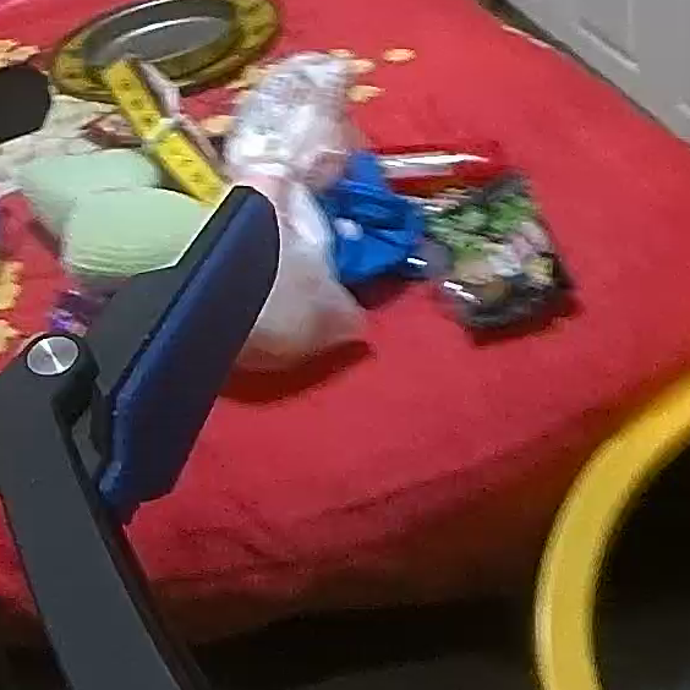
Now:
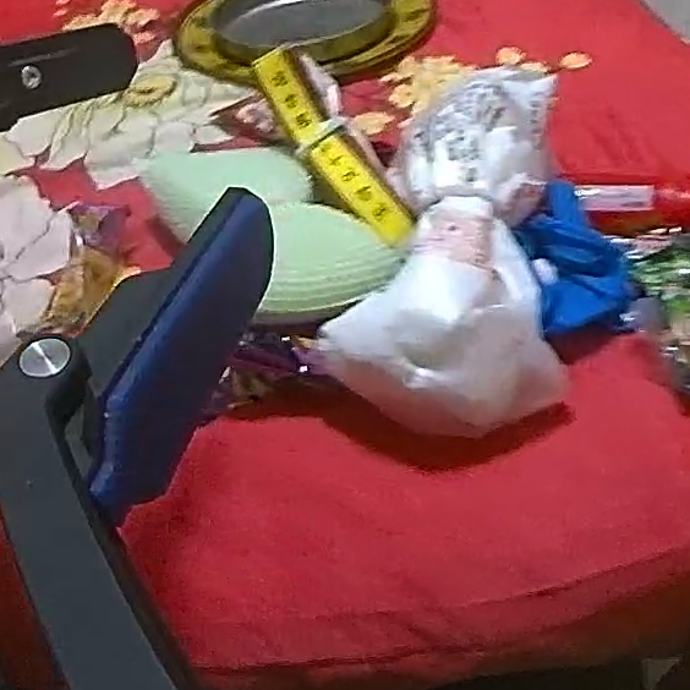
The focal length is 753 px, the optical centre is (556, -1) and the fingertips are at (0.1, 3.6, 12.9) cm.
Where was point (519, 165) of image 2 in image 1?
[321, 137]
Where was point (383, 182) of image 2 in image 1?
[215, 167]
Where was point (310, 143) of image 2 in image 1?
[154, 139]
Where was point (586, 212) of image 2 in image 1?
[390, 177]
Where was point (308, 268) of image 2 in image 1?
[146, 238]
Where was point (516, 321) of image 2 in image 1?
[310, 264]
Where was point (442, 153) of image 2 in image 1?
[250, 130]
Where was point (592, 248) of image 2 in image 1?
[389, 206]
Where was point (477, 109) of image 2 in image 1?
[282, 91]
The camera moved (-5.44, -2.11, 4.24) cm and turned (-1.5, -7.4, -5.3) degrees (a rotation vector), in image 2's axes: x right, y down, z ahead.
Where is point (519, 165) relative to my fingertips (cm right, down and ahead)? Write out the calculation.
In image 1: (321, 137)
Lens distortion: too large to triangulate
Depth: about 29.6 cm
Right of the camera: about -1.5 cm
Down from the camera: about 6.7 cm
Offset = (right, down, depth) - fingertips = (-1.5, 6.7, 29.6) - (0.1, 3.6, 12.9) = (-1.6, 3.1, 16.7) cm
Between the fingers? no
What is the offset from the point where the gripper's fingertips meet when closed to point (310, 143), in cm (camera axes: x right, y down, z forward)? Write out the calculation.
In image 1: (154, 139)
Lens distortion: too large to triangulate
Depth: about 33.5 cm
Right of the camera: about -11.5 cm
Down from the camera: about 6.8 cm
Offset = (right, down, depth) - fingertips = (-11.5, 6.8, 33.5) - (0.1, 3.6, 12.9) = (-11.6, 3.2, 20.6) cm
Between the fingers? no
